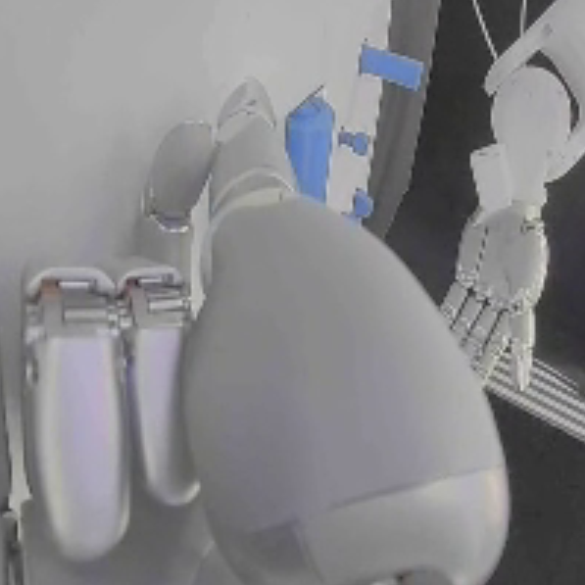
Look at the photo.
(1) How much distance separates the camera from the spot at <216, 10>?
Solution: ~13.3 centimetres.
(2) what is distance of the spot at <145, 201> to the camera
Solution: ~13.1 centimetres.
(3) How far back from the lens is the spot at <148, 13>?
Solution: ~10.5 centimetres.
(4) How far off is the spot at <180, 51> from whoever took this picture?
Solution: ~12.4 centimetres.
